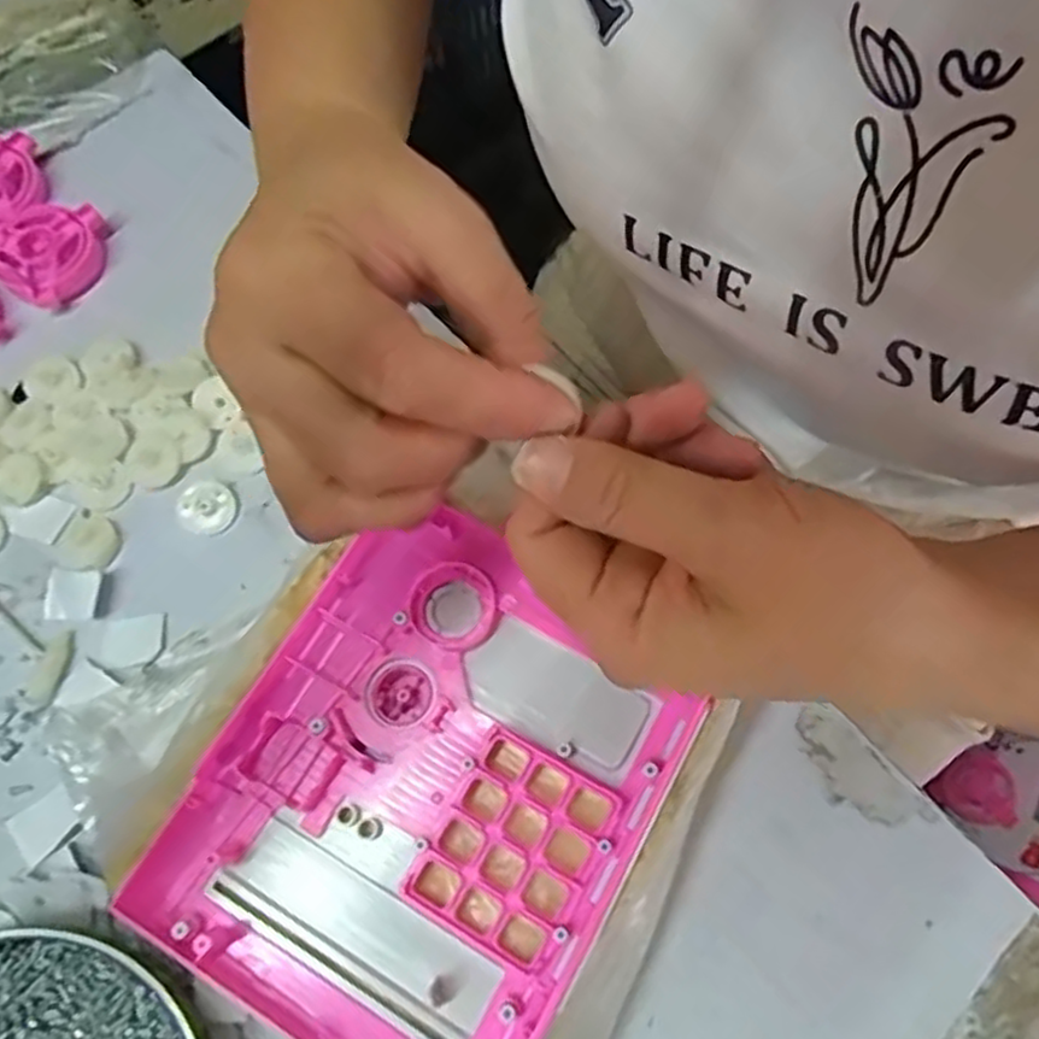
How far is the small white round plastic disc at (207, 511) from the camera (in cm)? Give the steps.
Opposite edges: (175, 507), (239, 507)
Real size ≈ 2.7 cm
Apparent size = 239 − 175 = 64 px
Focal length ≈ 800 px
Depth = focal length × real size ÷ apparent size = 800 × 2.7 ÷ 64 = 33.8 cm
